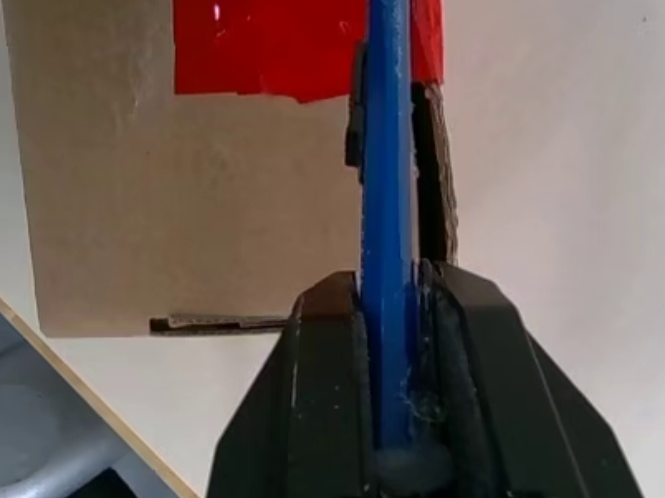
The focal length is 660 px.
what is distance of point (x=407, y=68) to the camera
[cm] 9.2 centimetres
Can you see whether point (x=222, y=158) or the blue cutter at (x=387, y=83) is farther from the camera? point (x=222, y=158)
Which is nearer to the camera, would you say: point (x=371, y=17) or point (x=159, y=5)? point (x=371, y=17)
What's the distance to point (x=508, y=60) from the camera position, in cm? 19.0 centimetres
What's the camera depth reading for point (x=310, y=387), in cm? 6.8 centimetres
